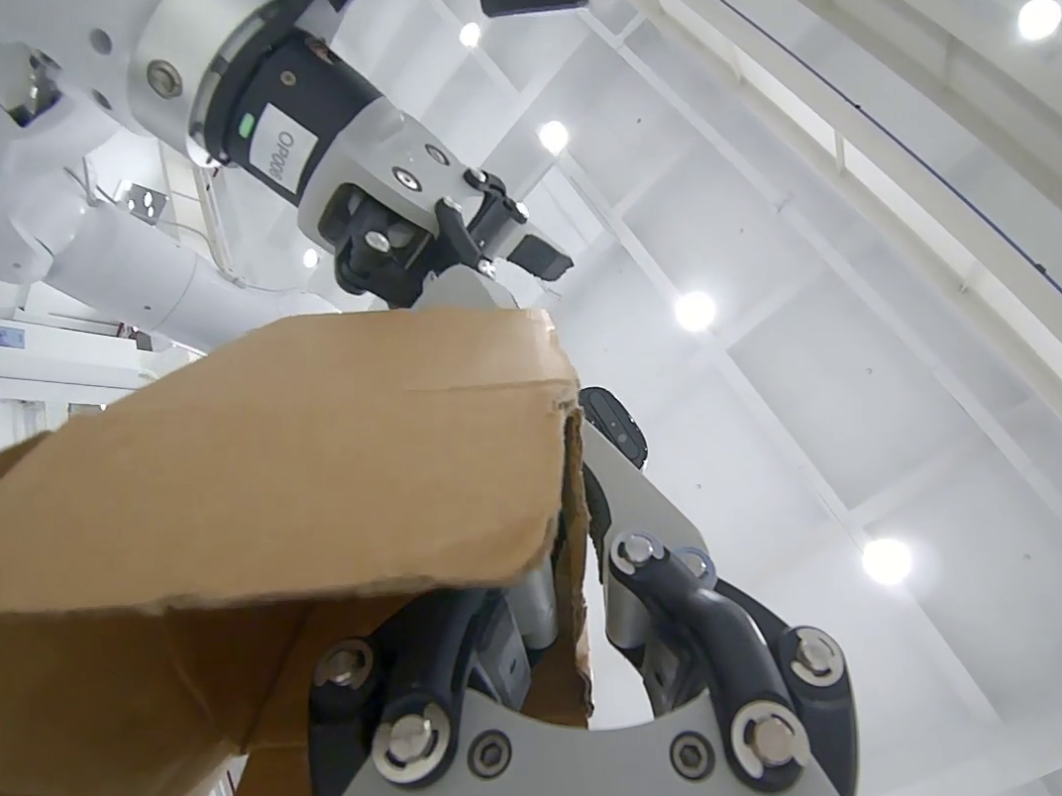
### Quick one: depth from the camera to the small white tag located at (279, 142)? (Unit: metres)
0.156 m

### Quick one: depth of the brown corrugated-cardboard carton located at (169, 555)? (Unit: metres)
0.055 m

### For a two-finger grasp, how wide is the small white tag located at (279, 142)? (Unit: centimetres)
1.9 cm

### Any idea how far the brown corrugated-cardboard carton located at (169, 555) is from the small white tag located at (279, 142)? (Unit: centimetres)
16.2 cm

